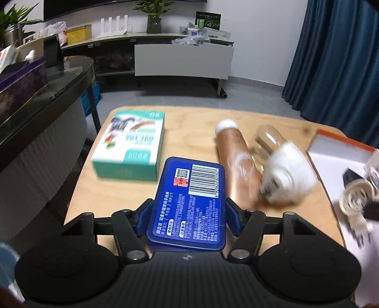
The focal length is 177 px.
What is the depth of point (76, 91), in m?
0.25
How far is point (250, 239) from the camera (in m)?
0.07
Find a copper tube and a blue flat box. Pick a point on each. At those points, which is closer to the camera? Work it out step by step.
Copper tube: pixel (234, 163), depth ≈ 18.7 cm
Blue flat box: pixel (189, 204), depth ≈ 12.7 cm
Compare the depths: 12.7 < 18.7
Closer: blue flat box
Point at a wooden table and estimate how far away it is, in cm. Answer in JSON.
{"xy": [189, 123], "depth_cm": 27.3}
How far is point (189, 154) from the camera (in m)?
0.23
